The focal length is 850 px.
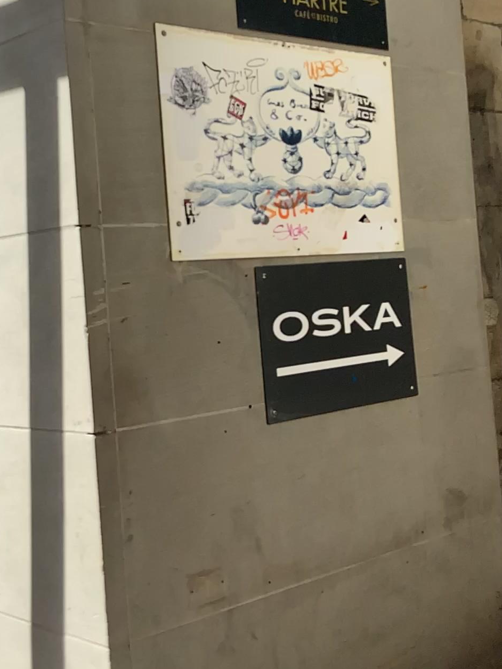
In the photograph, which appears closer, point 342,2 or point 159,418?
point 159,418

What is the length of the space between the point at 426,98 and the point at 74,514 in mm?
1587

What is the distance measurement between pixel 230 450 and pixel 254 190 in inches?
25.6

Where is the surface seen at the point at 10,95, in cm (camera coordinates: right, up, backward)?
(-57, 57, -197)

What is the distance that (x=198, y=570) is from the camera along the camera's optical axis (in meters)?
2.04

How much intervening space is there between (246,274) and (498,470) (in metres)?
1.23

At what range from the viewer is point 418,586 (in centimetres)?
251

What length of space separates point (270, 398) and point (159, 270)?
456 millimetres

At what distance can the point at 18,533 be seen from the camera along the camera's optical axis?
6.87ft

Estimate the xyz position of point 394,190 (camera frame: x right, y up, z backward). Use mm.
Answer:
(417, 418, -2457)

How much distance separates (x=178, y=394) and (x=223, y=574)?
0.45 meters

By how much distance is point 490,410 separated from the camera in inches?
108

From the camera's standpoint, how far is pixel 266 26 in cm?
217

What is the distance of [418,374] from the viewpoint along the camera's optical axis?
2517 mm

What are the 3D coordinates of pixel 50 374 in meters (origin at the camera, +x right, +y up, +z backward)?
(-0.46, -0.09, -1.96)

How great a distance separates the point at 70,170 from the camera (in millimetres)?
1863

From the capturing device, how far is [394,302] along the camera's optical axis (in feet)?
8.07

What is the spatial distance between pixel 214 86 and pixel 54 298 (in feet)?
2.15

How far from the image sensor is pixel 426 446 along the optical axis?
254cm
